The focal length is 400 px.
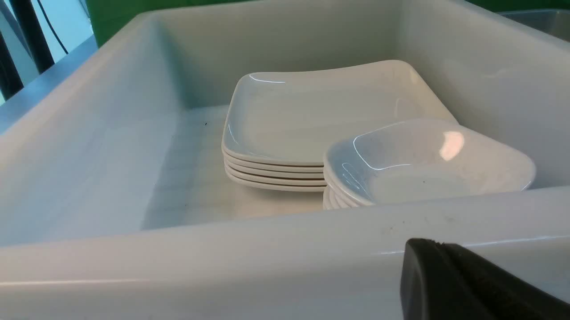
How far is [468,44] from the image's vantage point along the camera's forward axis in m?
0.412

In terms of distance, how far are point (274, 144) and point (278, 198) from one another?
53 mm

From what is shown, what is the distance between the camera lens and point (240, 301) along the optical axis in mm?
138

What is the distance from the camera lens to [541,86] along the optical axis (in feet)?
1.014

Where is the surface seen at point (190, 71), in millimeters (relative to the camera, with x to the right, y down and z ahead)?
(-140, -137, 588)

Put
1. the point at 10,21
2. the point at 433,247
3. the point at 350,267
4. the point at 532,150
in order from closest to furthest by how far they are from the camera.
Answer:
the point at 433,247
the point at 350,267
the point at 532,150
the point at 10,21

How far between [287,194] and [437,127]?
15.7 centimetres

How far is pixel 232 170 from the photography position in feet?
1.239

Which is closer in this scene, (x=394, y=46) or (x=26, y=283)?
(x=26, y=283)

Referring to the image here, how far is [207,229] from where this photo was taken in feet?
0.500

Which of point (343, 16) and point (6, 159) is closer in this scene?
point (6, 159)

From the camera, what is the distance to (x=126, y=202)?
1.199ft

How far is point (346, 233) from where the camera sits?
0.475 ft

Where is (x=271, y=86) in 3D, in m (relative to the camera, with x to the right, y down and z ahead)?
(-0.019, -0.100, 0.512)

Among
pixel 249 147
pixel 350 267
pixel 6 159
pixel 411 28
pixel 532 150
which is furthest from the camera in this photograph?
pixel 411 28

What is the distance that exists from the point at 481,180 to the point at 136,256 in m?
0.217

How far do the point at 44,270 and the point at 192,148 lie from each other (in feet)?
1.216

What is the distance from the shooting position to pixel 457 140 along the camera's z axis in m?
0.298

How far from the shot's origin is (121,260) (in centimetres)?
14.2

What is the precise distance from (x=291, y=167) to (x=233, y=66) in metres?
0.285

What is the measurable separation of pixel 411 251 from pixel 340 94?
40.2 centimetres

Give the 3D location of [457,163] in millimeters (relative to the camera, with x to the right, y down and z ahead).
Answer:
(122, -1, 287)

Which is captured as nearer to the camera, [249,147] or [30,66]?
[249,147]
